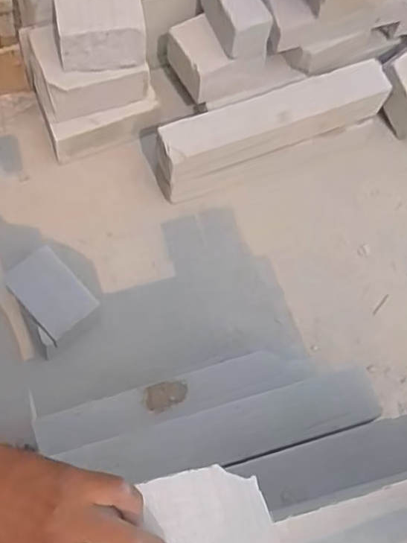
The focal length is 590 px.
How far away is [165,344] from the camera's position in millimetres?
1443

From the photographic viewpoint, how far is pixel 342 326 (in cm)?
152.9

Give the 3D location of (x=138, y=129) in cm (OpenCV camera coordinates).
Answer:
(-17.4, -35.5, 162.0)

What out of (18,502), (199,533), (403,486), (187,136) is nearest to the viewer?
(18,502)

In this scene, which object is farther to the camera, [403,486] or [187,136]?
[187,136]

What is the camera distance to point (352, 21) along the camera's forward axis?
1631mm

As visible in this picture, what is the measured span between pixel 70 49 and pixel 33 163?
0.956ft

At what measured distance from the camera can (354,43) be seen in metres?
1.685

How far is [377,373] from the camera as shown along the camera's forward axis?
1.482 meters

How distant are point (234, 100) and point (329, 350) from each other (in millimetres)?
665

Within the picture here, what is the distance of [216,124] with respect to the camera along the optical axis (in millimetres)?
1506

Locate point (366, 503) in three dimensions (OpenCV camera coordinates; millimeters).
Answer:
(160, 227, 565)

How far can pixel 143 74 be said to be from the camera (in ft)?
5.075

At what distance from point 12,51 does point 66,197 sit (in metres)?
0.376

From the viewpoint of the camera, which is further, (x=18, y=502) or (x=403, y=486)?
(x=403, y=486)

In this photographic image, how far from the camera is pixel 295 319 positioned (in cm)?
149.8

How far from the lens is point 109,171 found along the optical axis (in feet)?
5.291

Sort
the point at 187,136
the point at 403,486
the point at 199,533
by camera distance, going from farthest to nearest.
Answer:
the point at 187,136, the point at 403,486, the point at 199,533

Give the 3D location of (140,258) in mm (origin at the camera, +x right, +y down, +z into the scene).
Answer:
(-161, -27, 1516)

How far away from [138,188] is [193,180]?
15.7 cm

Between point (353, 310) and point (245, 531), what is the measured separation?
45.70 inches

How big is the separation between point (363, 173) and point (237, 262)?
17.91 inches

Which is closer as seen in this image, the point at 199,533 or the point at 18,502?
the point at 18,502
